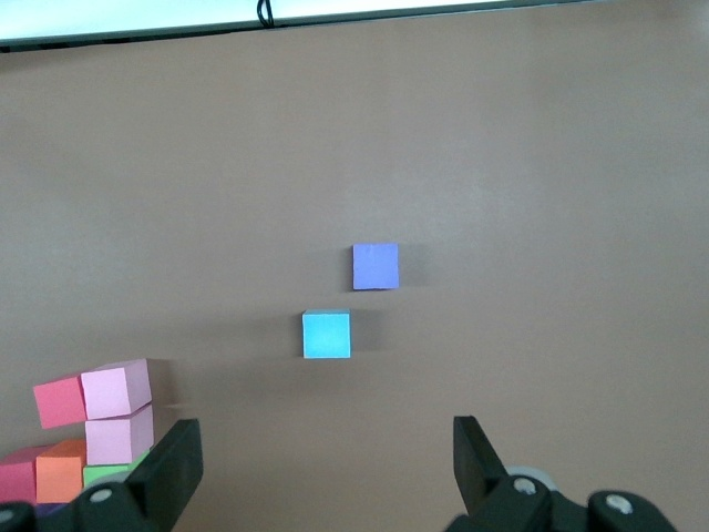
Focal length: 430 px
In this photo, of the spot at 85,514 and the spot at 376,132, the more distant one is the spot at 376,132.
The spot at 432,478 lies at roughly 624 millimeters from the camera.
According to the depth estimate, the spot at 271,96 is 615 millimeters from the camera.
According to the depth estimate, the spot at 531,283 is 617 millimeters from the camera.
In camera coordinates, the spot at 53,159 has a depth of 618 millimeters.
